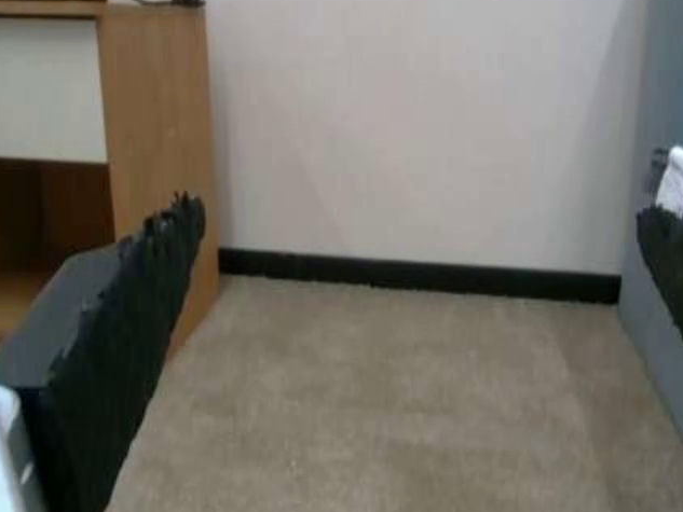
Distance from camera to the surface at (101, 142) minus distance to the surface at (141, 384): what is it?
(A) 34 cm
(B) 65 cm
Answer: (B)
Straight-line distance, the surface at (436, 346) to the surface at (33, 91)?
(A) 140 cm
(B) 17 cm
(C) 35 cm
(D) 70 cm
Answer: (D)
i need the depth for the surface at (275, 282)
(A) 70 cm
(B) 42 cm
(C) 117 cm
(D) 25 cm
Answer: (C)
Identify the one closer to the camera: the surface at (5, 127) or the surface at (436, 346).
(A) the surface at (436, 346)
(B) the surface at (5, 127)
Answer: (B)
